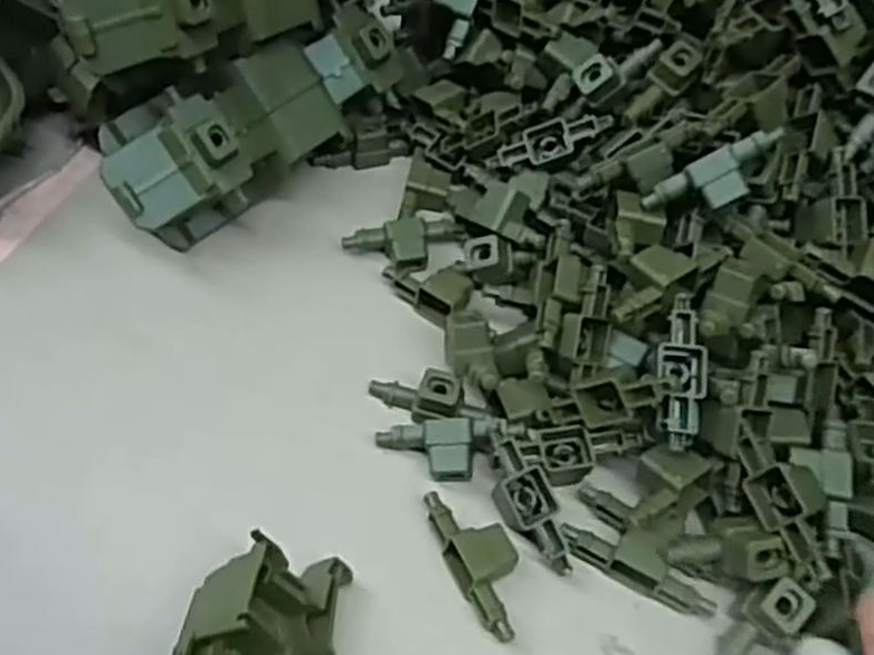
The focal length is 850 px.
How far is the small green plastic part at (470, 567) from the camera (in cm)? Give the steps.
Edges: (432, 491), (508, 642)
Real size ≈ 7.3 cm
Apparent size = √((508 - 432)² + (642 - 491)²) = 169 px
Depth = focal length × real size / apparent size = 850 × 7.3 / 169 = 36.7 cm
